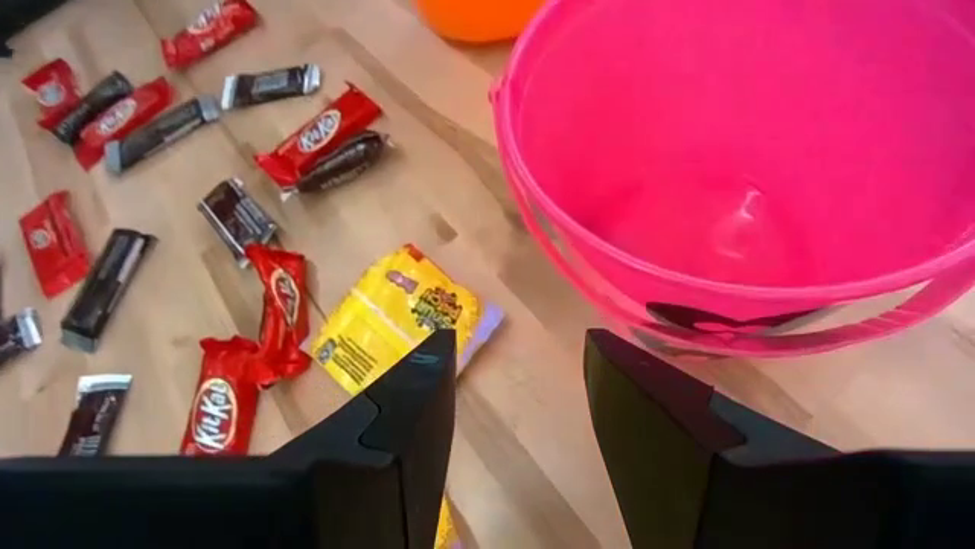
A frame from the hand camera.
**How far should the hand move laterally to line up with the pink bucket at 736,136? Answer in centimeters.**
10.8cm to the right.

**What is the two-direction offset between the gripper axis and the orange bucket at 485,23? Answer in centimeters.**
1.1cm to the left and 9.4cm up.

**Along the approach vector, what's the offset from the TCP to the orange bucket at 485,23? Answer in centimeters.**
26.3cm.

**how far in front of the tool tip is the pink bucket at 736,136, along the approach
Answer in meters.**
0.146m.

